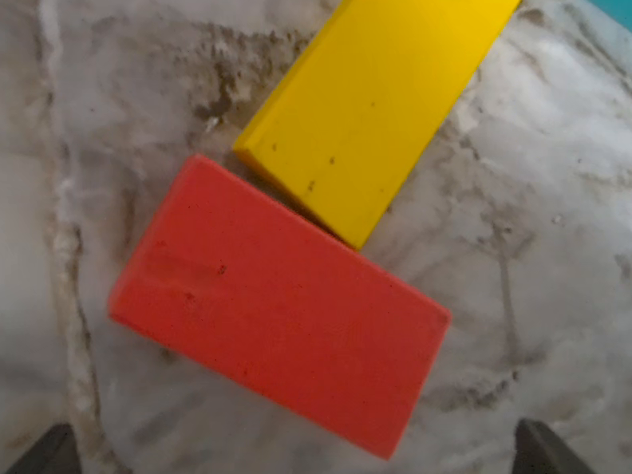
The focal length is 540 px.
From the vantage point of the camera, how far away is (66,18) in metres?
0.095

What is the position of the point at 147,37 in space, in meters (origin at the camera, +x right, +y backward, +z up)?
(-0.033, -0.101, 0.037)

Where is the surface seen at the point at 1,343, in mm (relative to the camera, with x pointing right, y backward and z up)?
(-56, -98, -17)

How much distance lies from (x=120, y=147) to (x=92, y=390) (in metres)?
0.043

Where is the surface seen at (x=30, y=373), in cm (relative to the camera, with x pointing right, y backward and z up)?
(-5.2, -10.0, -2.2)

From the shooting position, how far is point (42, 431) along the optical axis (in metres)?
0.102

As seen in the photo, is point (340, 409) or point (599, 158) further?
point (599, 158)

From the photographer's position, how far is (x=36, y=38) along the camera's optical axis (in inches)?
3.69

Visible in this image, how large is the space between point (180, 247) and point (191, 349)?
0.054 feet

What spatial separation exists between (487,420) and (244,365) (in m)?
0.069

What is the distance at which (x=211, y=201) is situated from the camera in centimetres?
9.3

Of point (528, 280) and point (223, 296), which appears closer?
point (223, 296)

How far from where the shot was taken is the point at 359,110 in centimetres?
10.3

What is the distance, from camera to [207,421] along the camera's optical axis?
112mm

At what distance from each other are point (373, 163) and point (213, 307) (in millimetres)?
39

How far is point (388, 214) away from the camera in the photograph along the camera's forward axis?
123mm

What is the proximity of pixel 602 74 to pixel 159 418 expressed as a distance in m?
0.135

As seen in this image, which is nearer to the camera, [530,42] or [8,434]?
[8,434]

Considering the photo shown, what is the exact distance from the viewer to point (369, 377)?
4.24 inches

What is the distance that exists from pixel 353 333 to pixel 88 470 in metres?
0.054

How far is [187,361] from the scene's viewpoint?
11.0 centimetres
